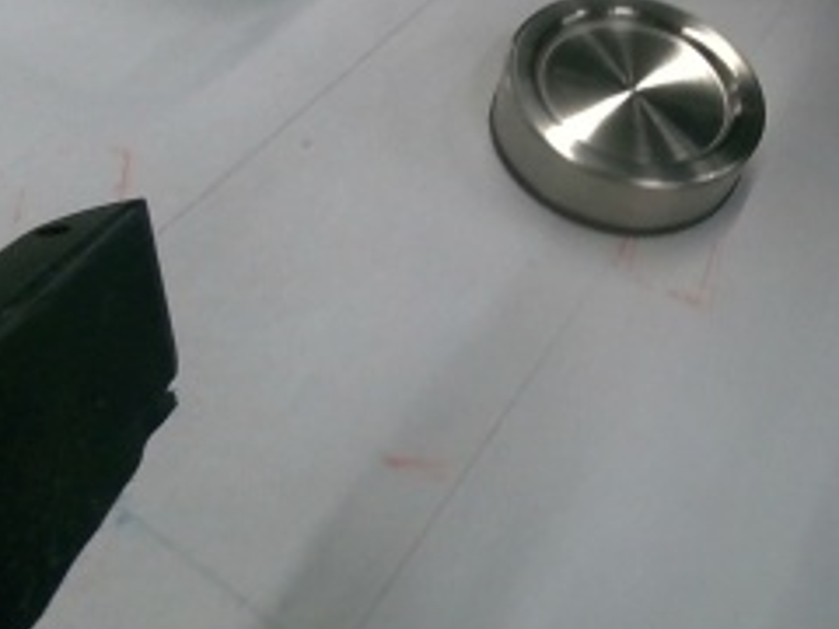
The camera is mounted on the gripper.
(1) the lid broader than 10 centimeters
Yes or no?
Solution: no
(2) Give me the depth of the lid.
Solution: 19.9 centimeters
